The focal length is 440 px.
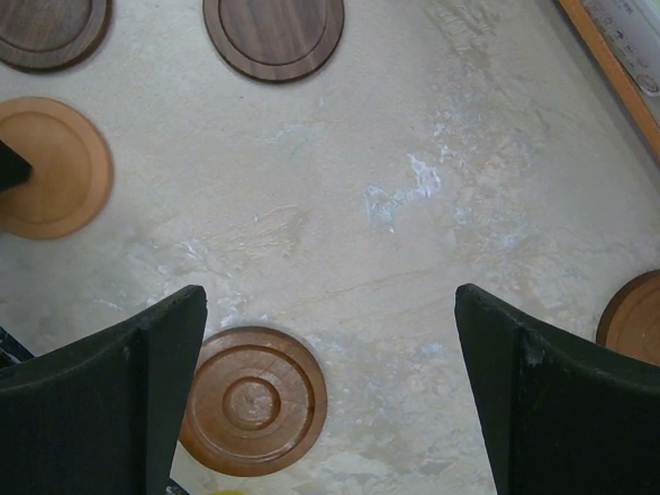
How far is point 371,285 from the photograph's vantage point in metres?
0.318

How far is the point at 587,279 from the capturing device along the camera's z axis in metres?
0.332

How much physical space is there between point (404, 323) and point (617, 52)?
237 mm

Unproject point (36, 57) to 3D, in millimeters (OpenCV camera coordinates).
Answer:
(-182, -117, 271)

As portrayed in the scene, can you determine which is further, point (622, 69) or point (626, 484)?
point (622, 69)

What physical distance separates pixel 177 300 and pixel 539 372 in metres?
0.094

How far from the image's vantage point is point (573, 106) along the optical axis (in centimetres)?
31.3

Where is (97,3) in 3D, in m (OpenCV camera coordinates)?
(-0.144, -0.151, 0.270)

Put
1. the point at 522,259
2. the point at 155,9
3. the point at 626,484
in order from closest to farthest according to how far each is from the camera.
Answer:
the point at 626,484, the point at 155,9, the point at 522,259

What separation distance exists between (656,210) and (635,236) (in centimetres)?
2.5

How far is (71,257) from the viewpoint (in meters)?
0.296

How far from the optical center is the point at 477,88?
1.001ft

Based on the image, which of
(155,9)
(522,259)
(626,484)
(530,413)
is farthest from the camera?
(522,259)

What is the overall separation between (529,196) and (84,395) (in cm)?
31.2

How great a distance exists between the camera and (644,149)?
32.2 cm

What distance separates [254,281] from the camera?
0.310 m

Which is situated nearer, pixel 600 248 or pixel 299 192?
pixel 299 192

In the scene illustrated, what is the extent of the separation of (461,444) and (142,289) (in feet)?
0.872

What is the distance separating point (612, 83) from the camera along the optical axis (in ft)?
0.948

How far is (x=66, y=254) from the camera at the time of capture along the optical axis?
29.6cm

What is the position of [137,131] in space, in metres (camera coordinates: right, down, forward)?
(-0.126, -0.076, 0.289)

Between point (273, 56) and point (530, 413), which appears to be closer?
point (530, 413)

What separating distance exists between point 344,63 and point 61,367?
26.6cm
